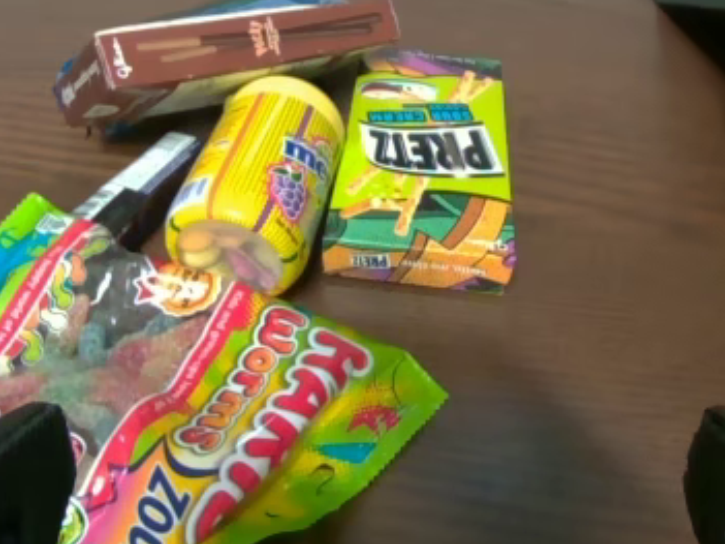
claw alignment to the brown stick box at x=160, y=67: 0.084 m left; 0.004 m up.
fingertip-to-packet at x=242, y=410 lateral offset: 0.042 m left.
end effector to the packet at x=242, y=410 axial: 0.092 m.
